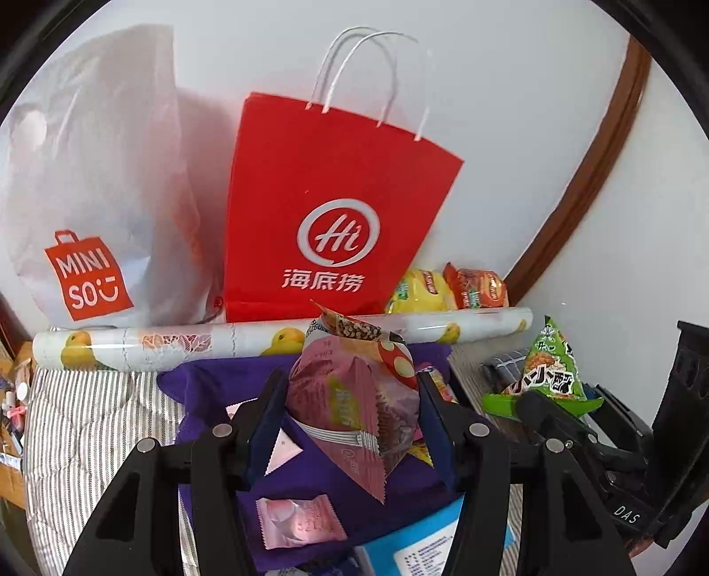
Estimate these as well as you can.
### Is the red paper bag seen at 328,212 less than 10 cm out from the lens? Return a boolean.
False

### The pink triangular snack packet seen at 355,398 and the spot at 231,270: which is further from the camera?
The spot at 231,270.

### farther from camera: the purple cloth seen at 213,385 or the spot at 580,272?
The spot at 580,272.

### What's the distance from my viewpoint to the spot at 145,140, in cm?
About 12.6 cm.

